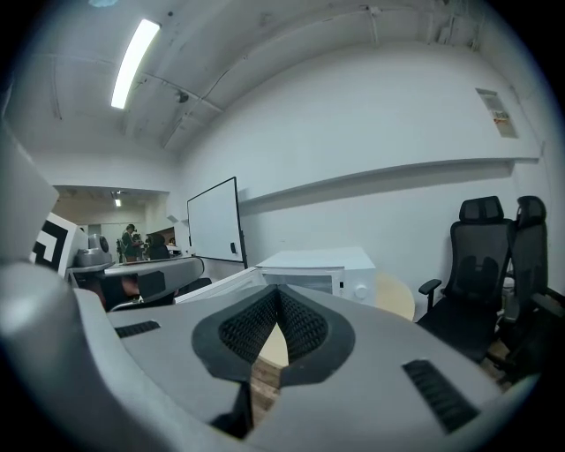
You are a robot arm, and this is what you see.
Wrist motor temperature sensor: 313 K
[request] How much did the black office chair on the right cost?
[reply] I can't tell its price from a photo.
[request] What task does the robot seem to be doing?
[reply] Probably something with the microwave
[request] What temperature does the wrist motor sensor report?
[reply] 313 K
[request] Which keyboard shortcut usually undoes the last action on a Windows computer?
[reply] Ctrl+Z
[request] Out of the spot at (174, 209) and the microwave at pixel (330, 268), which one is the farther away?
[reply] spot at (174, 209)
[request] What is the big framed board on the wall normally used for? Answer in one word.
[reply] Writing
